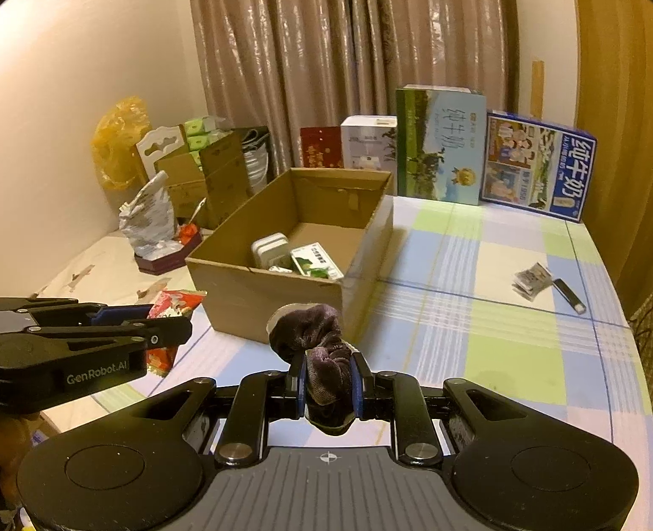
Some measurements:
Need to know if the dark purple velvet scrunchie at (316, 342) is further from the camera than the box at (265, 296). No.
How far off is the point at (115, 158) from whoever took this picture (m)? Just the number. 1.280
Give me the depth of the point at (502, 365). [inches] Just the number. 14.0
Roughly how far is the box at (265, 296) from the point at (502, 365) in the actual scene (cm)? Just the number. 31.7
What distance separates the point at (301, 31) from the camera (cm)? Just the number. 137.8
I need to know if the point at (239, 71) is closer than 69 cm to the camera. No.
